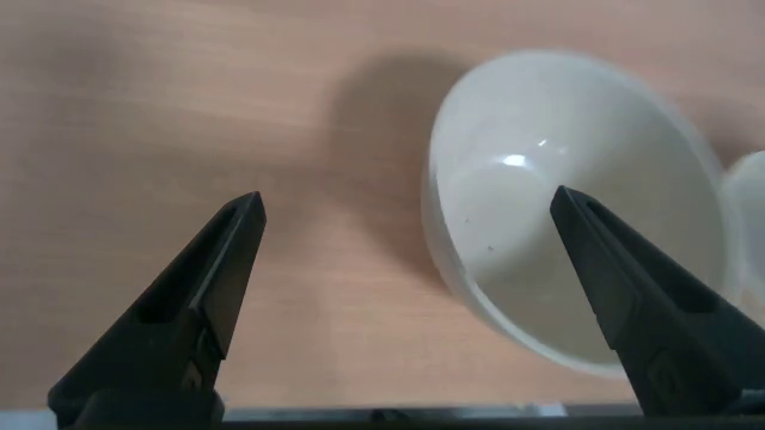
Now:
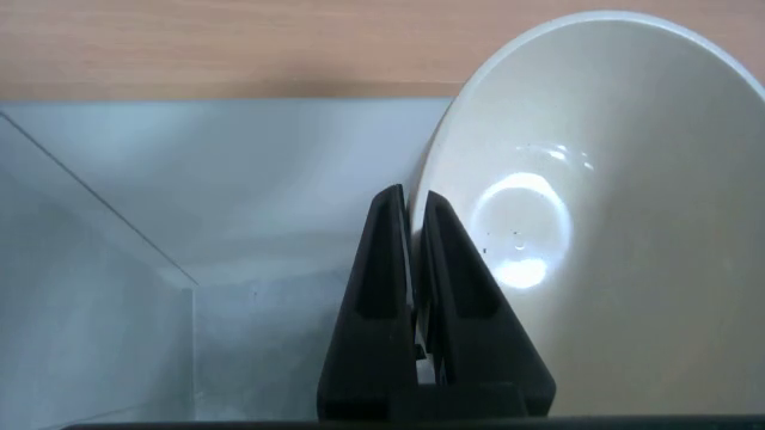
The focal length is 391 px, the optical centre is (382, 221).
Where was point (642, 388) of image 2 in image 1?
out of view
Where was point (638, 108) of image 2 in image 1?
out of view
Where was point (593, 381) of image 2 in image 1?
out of view
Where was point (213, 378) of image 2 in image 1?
out of view
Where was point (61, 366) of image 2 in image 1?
out of view
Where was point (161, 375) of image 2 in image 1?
out of view
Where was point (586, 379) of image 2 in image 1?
out of view
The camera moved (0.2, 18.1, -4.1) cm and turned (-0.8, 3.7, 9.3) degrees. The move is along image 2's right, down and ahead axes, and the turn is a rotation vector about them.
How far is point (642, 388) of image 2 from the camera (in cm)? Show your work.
In image 1: out of view, so can't triangulate
Depth by eye ≈ 13.6 cm
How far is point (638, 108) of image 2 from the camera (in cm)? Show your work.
In image 1: out of view, so can't triangulate
Depth by eye ≈ 14.2 cm
